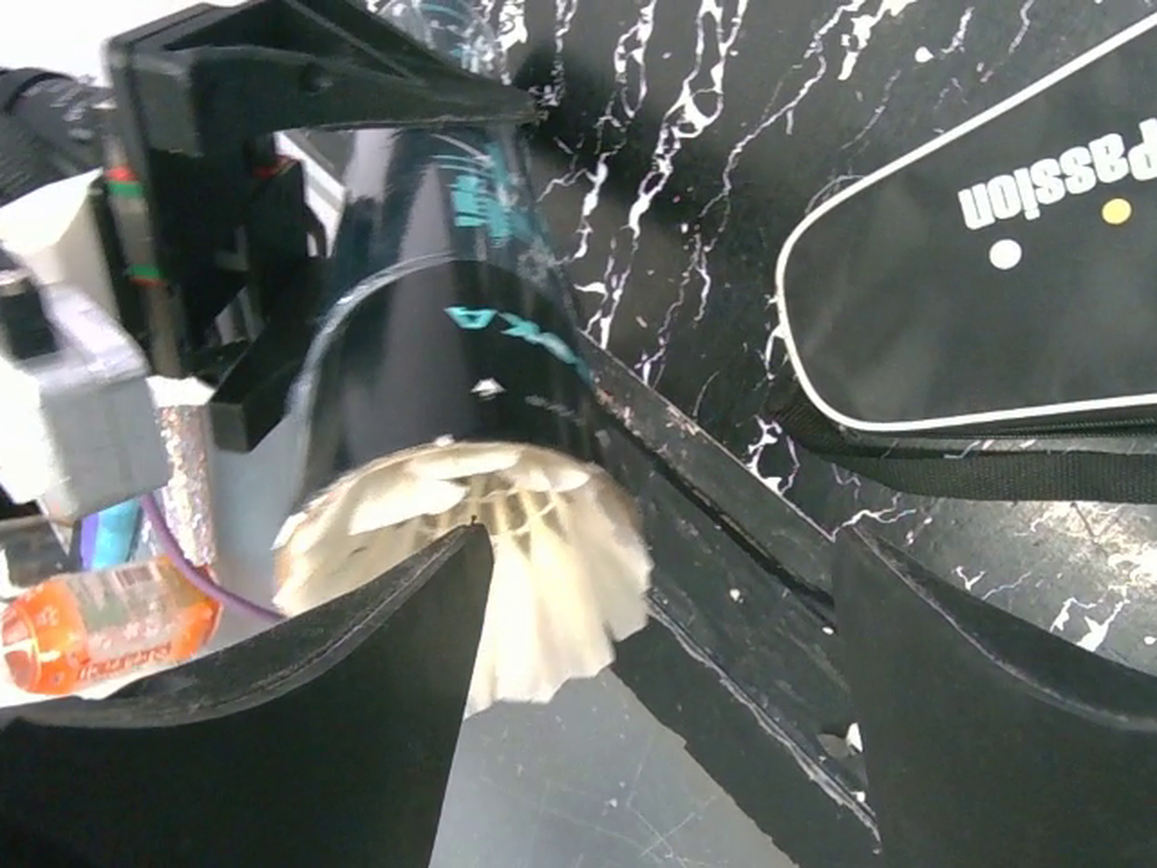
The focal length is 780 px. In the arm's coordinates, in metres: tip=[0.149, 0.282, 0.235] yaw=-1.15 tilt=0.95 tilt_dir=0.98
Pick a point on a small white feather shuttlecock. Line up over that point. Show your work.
Small white feather shuttlecock: pixel (546, 501)
Spot straight below the gripper: (659, 546)
Gap right in the picture ≈ -0.012 m
Gap up in the picture ≈ 0.010 m
Picture right, in the arm's axes = (cos(yaw), sin(yaw)) = (cos(-1.15), sin(-1.15)) = (0.408, -0.913)
Picture up, in the arm's axes = (-sin(yaw), cos(yaw)) = (0.913, 0.408)
Move = gap right * picture right + gap up * picture up = -0.012 * (0.408, -0.913) + 0.010 * (0.913, 0.408) = (0.004, 0.015) m
Target = tip + move = (0.149, 0.282) + (0.004, 0.015) = (0.153, 0.297) m
Length of the move = sqrt(0.004^2 + 0.015^2) = 0.016 m
Lined up before moving (within 0.02 m)? 0.016 < 0.02, so yes
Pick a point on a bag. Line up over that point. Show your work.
Bag: pixel (1132, 263)
Spot straight below the gripper: (659, 546)
Gap right in the picture ≈ 0.055 m
Gap up in the picture ≈ 0.071 m
Picture right, in the arm's axes = (cos(yaw), sin(yaw)) = (cos(-1.15), sin(-1.15)) = (0.408, -0.913)
Picture up, in the arm's axes = (-sin(yaw), cos(yaw)) = (0.913, 0.408)
Move = gap right * picture right + gap up * picture up = 0.055 * (0.408, -0.913) + 0.071 * (0.913, 0.408) = (0.087, -0.021) m
Target = tip + move = (0.149, 0.282) + (0.087, -0.021) = (0.236, 0.261) m
Length of the move = sqrt(0.087^2 + (-0.021)^2) = 0.089 m
Lined up before moving (within 0.02 m)? 0.089 >= 0.02, so no
